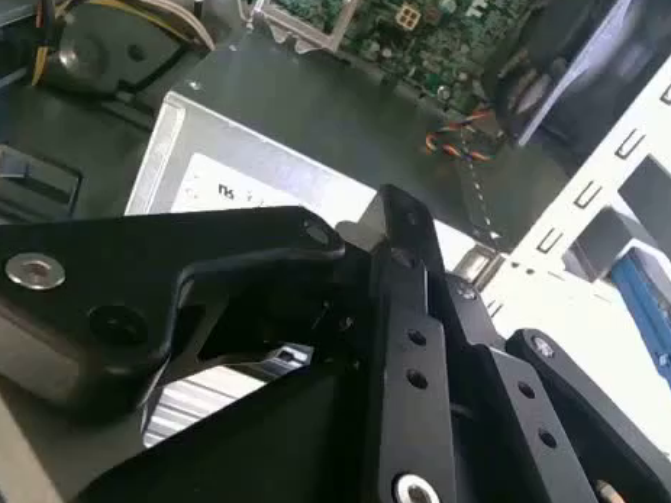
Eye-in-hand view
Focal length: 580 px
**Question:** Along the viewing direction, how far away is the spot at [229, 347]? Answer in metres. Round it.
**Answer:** 0.11 m

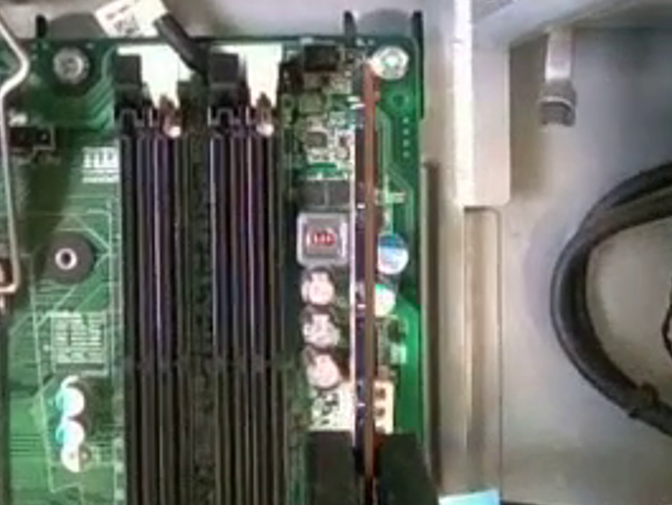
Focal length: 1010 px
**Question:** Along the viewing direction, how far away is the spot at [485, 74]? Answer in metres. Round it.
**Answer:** 0.23 m

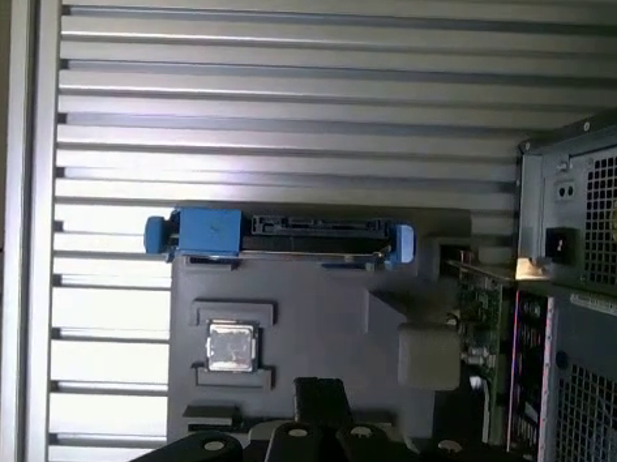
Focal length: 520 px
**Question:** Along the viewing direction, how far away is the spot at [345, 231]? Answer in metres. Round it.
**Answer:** 0.23 m

